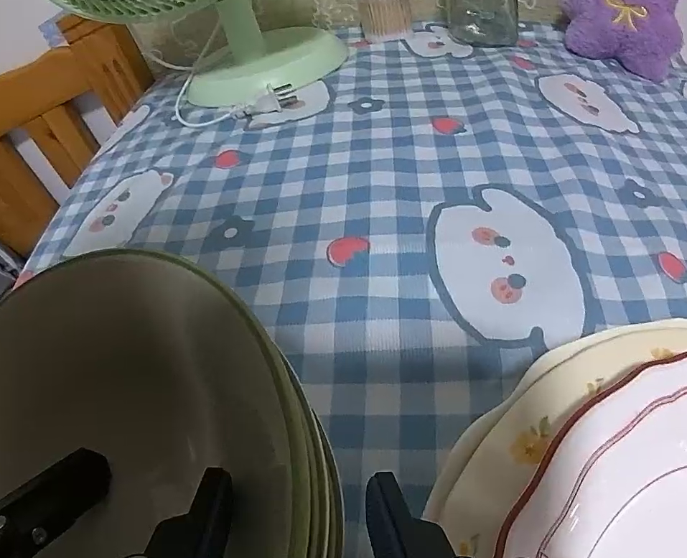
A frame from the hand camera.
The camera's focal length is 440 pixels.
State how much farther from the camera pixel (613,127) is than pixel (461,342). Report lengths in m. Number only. 0.101
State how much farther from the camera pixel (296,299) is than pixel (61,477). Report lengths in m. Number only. 0.116
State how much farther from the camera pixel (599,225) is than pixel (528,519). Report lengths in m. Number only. 0.127
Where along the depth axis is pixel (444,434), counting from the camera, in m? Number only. 0.162
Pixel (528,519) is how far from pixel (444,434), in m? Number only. 0.068
